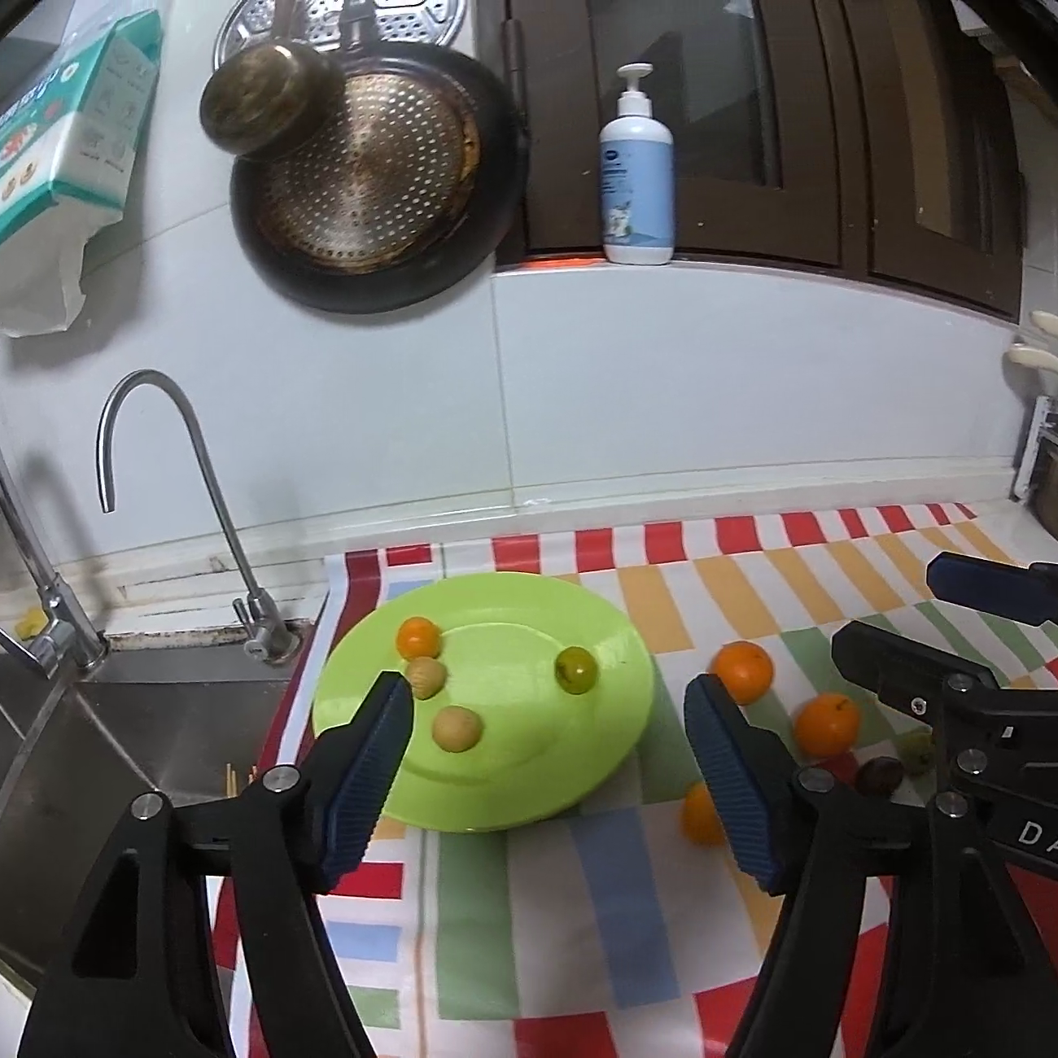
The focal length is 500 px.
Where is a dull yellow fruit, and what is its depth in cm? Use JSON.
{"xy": [456, 729], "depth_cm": 26.6}
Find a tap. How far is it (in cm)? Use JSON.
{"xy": [271, 644], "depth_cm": 35.1}
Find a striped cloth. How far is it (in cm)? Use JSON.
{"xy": [588, 934], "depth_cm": 18.2}
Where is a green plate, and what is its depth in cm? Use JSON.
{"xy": [547, 747], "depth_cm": 27.4}
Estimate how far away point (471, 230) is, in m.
0.289
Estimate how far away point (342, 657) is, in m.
0.327
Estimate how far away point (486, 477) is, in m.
0.427
